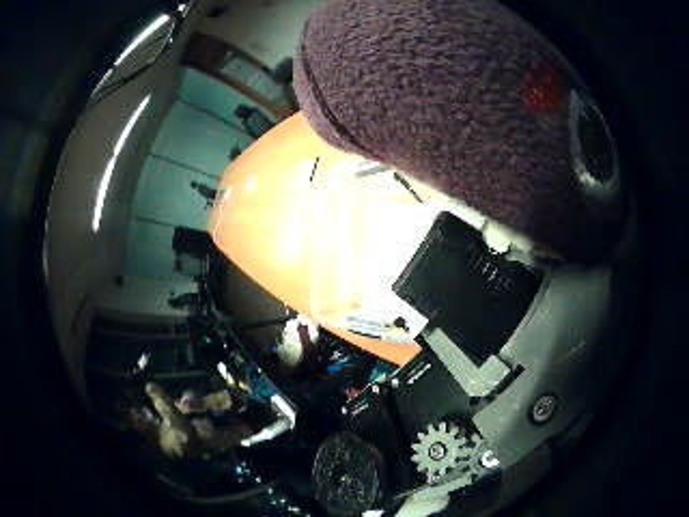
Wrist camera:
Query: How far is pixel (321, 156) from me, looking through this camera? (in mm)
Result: 779 mm
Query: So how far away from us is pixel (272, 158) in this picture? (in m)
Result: 1.137 m
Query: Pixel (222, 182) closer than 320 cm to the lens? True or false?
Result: True
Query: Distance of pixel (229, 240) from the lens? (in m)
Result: 1.371 m
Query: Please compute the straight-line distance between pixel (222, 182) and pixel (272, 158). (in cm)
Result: 178.2 cm
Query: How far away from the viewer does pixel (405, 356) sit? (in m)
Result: 0.421 m
